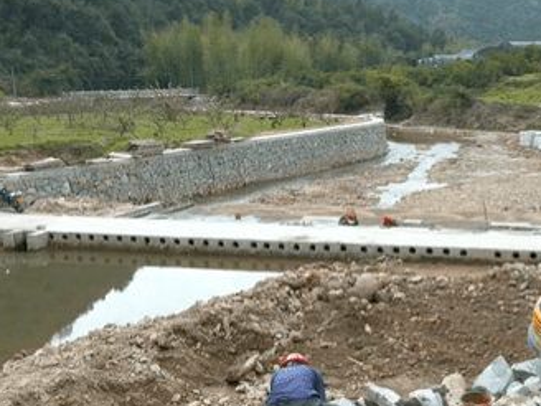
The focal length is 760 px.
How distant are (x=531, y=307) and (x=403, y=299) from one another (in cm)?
208

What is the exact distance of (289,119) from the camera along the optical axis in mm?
47849

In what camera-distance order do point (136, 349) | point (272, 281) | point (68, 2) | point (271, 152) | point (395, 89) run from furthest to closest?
1. point (68, 2)
2. point (395, 89)
3. point (271, 152)
4. point (272, 281)
5. point (136, 349)

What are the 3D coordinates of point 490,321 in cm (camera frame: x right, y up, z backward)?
(338, -182, -1143)

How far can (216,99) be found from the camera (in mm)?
61042

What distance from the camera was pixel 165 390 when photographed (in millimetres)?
9848

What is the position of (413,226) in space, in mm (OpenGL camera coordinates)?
(3602, -607, -19033)

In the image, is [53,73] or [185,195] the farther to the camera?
[53,73]

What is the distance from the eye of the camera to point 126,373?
9870 millimetres

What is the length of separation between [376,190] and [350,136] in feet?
41.4

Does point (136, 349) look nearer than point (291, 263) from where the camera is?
Yes

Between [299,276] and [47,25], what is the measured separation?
2783 inches

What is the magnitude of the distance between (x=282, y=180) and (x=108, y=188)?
418 inches

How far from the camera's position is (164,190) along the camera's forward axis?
95.7 ft

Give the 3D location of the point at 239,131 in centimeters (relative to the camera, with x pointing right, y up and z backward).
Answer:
(-143, 359, -3897)

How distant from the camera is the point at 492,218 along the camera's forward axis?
2035 centimetres

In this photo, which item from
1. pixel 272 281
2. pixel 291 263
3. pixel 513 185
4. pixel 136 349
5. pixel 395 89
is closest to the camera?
pixel 136 349

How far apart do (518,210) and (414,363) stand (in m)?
13.8

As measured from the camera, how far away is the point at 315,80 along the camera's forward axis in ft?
243

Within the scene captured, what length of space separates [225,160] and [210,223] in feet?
40.6

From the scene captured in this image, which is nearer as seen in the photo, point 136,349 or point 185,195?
point 136,349

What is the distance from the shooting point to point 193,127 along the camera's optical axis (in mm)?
39294

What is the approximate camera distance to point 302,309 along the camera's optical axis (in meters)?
12.1
